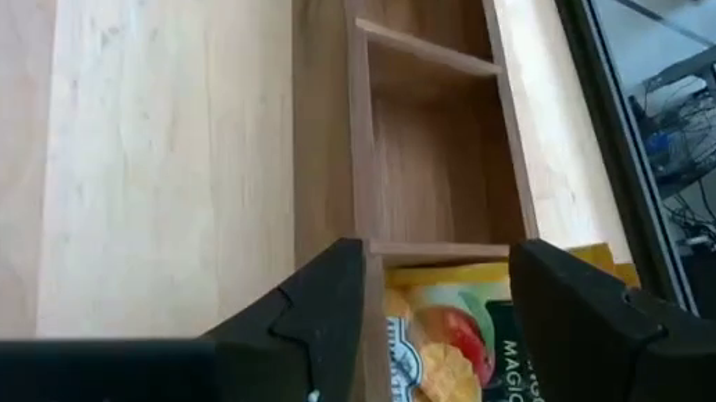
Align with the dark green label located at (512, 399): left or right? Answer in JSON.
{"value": "right"}
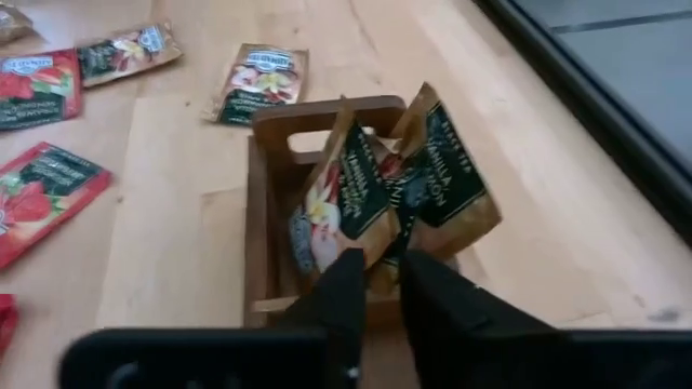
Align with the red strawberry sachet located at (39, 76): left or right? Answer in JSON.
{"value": "left"}
